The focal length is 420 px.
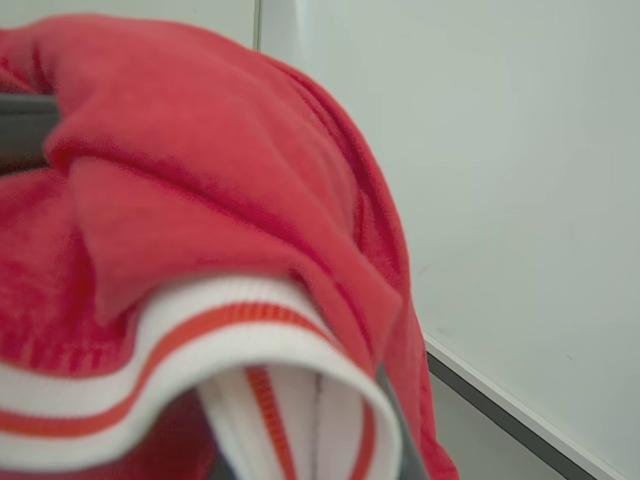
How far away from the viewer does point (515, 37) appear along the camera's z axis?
58.0cm

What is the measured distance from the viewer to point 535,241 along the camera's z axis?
24.18 inches

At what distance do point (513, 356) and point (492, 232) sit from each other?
0.712ft

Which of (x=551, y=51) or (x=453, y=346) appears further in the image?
(x=453, y=346)

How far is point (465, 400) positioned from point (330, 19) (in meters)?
0.73

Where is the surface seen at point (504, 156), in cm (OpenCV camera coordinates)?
(27.6, -12.5, 62.8)

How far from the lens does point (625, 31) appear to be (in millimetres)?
477

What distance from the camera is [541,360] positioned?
64.4cm

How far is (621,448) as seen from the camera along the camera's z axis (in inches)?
22.31

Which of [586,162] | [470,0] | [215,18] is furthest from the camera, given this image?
[215,18]

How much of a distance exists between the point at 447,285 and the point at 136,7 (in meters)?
0.69

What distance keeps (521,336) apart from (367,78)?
545mm

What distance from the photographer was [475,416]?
2.285 feet

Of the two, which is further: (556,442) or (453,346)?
(453,346)

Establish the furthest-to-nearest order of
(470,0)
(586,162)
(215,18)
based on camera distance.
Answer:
(215,18), (470,0), (586,162)

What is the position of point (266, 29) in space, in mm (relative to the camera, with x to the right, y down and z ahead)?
(-99, -384, 789)

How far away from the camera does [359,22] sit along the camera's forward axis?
0.77 meters

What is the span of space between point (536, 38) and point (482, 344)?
19.02 inches

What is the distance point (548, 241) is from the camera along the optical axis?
1.967ft

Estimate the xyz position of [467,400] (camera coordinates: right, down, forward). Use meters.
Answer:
(0.268, 0.293, 0.734)

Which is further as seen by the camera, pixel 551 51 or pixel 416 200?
pixel 416 200

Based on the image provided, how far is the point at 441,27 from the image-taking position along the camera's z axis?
2.188 feet

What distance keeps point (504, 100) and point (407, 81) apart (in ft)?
0.62
